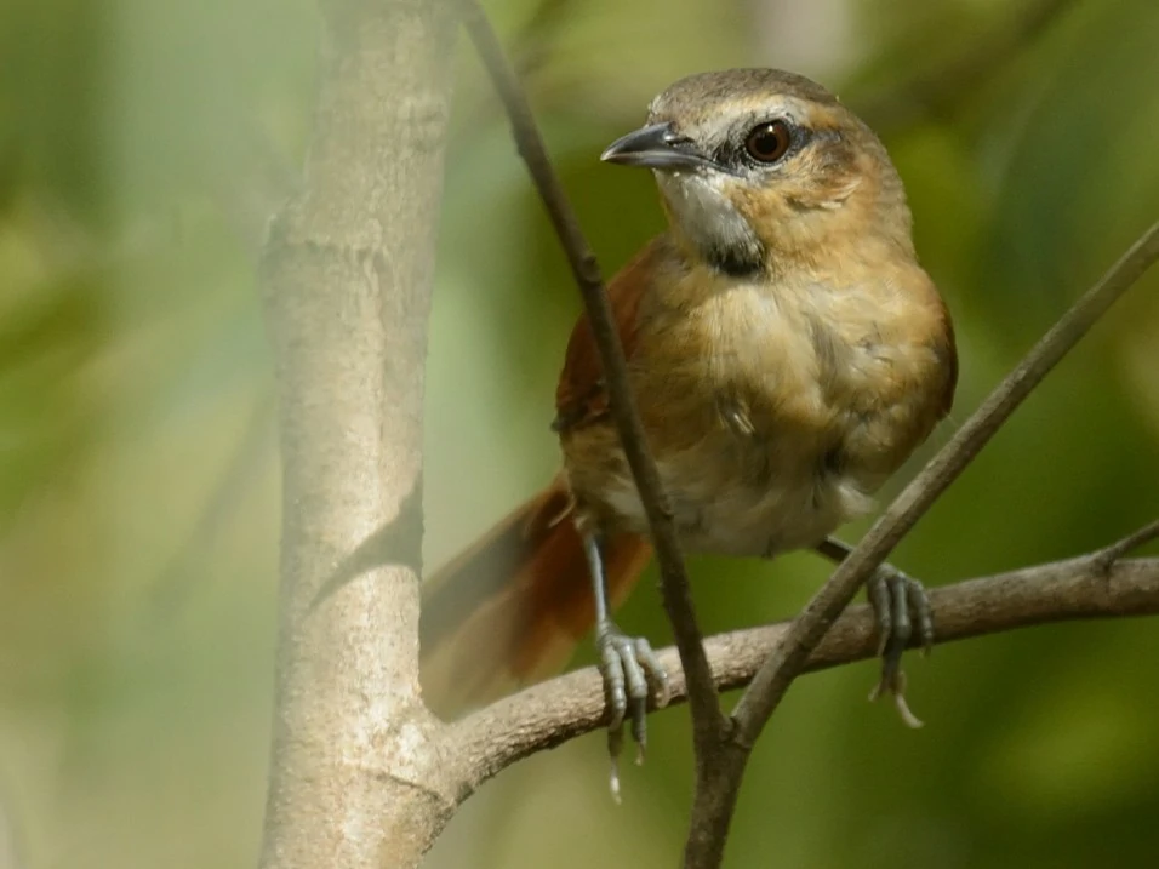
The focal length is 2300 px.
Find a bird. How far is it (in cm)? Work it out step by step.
Position in the image: (717, 393)
Edges: (450, 713), (872, 131)
Apparent span = sqrt((872 - 450)^2 + (713 - 131)^2) = 719 px
Real span: about 11.5 cm
Distance from the camera = focal length * real span / apparent span = 2300 * 11.5 / 719 = 36.8 cm
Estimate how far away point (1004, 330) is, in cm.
31.3
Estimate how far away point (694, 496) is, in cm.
37.0
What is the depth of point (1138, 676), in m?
0.32
